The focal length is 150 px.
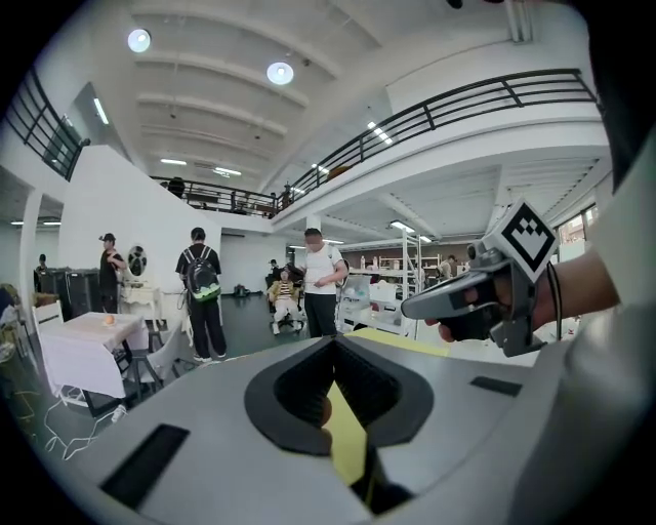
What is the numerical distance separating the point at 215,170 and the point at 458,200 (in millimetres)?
9190

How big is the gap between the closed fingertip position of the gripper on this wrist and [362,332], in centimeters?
113.9

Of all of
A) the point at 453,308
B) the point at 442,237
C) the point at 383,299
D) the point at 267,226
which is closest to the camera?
the point at 453,308

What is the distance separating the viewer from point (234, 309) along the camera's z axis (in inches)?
148.17

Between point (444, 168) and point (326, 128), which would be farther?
point (326, 128)

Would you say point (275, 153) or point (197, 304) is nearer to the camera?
point (197, 304)

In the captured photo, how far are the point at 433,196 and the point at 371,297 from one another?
2431 mm

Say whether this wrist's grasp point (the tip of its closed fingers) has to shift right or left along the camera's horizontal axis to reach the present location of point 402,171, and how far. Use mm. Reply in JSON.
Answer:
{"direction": "right", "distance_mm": 939}

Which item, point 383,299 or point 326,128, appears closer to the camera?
point 383,299

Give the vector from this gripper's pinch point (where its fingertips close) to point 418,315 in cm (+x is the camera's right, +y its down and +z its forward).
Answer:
(9.6, 1.4, 5.4)

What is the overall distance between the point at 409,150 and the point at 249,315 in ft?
14.651

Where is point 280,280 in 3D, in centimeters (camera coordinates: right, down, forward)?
(-102.7, 44.5, 304.4)

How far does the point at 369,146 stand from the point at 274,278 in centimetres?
335.9

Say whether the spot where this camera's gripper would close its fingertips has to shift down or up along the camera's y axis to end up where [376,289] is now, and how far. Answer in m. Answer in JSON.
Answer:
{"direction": "down", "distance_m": 0.383}

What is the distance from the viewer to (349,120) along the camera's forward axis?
418.3 cm

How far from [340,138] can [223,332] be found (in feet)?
22.570

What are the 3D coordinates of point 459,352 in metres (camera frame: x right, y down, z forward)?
(2.232, 1.627, 1.976)

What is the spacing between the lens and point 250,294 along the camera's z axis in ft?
18.447

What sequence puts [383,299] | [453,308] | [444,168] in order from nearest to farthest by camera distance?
[453,308] → [444,168] → [383,299]

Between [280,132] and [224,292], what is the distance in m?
6.390

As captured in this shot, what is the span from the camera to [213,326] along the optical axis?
5.437 ft

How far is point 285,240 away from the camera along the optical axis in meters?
6.578

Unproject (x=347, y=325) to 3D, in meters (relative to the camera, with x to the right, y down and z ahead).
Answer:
(0.368, 1.443, 3.164)

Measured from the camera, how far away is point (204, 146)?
4601mm

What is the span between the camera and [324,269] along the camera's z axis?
5.680 feet

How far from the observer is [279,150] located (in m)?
5.437

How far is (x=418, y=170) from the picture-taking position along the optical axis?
1.632 m
